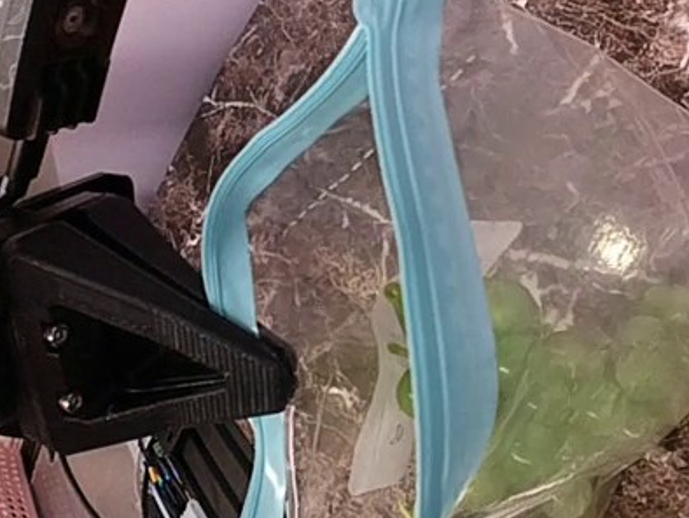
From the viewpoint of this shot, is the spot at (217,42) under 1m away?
yes
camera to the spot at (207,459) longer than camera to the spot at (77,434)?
yes
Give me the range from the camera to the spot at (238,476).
~0.417m
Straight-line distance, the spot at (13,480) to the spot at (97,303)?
~0.767m
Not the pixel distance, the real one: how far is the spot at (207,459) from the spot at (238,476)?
~0.045m
